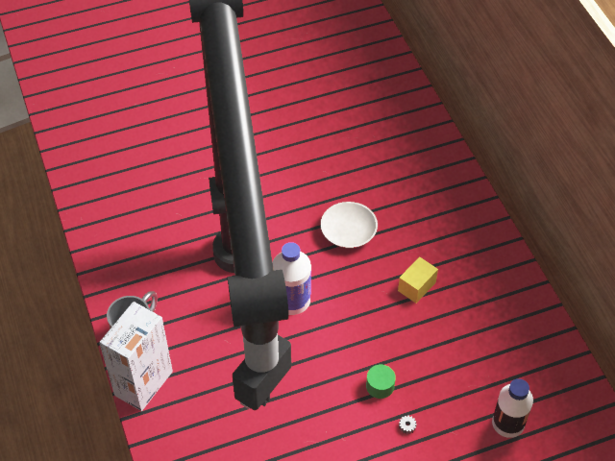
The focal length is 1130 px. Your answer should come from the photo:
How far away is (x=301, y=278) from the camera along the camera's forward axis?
1.855 meters

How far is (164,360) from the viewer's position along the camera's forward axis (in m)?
1.819

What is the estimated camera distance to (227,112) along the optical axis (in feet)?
4.694

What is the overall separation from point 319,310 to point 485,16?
61.5cm

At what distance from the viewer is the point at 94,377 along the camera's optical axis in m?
2.636

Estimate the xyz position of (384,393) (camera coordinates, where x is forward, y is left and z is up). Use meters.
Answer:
(1.827, -0.125, -0.264)

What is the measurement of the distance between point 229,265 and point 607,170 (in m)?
0.657

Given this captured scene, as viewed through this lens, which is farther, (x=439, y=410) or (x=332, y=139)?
(x=332, y=139)

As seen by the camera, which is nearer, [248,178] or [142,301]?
[248,178]

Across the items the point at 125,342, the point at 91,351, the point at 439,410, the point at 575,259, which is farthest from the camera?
the point at 91,351

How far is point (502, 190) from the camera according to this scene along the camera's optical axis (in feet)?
7.242

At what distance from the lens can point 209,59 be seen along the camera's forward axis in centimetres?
145.5

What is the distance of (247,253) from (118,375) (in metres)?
0.478

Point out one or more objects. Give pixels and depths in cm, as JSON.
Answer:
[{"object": "bowl", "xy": [349, 224], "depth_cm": 204.6}, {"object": "cylinder", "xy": [381, 381], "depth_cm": 182.5}]

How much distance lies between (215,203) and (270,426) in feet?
1.220

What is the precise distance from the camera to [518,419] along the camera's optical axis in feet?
5.736

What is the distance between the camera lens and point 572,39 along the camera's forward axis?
5.774 ft

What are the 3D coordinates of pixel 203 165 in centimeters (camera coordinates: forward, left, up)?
(213.3, 19.7, 12.3)
